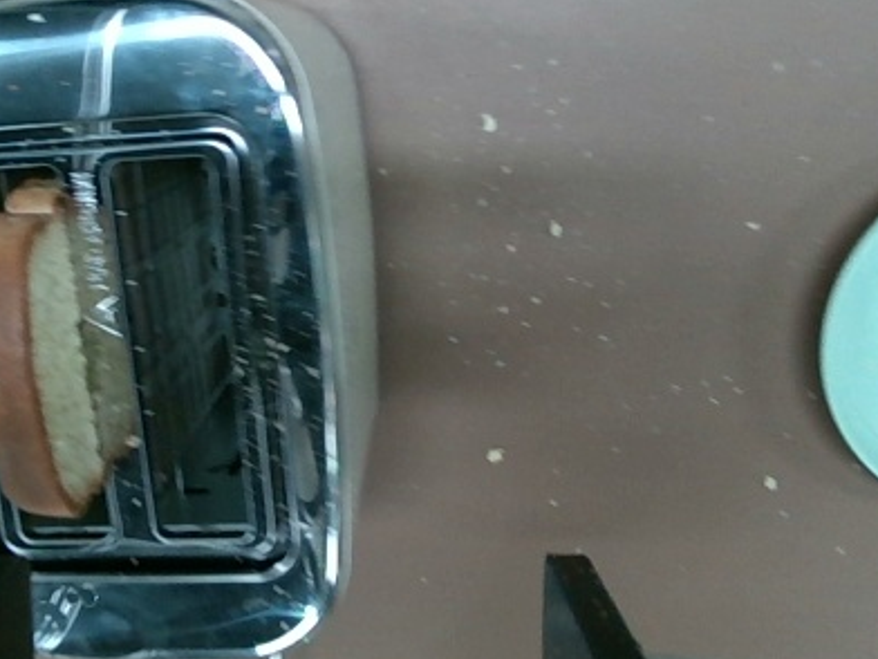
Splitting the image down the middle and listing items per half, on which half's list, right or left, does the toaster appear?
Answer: left
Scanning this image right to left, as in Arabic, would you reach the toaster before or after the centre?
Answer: after
